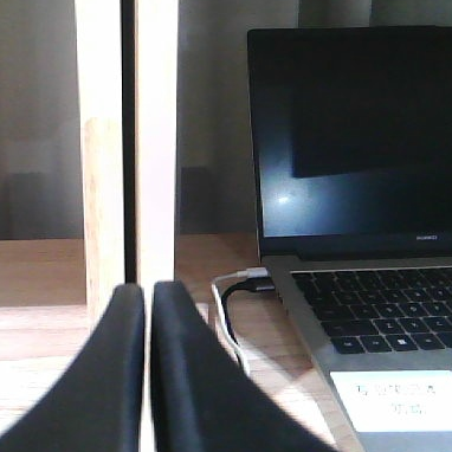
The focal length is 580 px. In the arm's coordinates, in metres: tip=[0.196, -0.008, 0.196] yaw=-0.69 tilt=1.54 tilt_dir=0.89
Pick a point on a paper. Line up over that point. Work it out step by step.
Paper: pixel (404, 400)
Spot straight below the gripper: below the picture
Gap right in the picture: about 0.151 m
Gap up in the picture: about 0.166 m
Picture right, in the arm's axes = (cos(yaw), sin(yaw)) = (cos(-0.69), sin(-0.69)) = (0.771, -0.637)
Picture up, in the arm's axes = (-sin(yaw), cos(yaw)) = (0.637, 0.771)
Move = gap right * picture right + gap up * picture up = 0.151 * (0.771, -0.637) + 0.166 * (0.637, 0.771) = (0.222, 0.032) m
New position = tip + move = (0.196, -0.008) + (0.222, 0.032) = (0.418, 0.024) m
Length of the move = sqrt(0.222^2 + 0.032^2) = 0.224 m
Lined up before moving (within 0.02 m)? 0.224 >= 0.02, so no
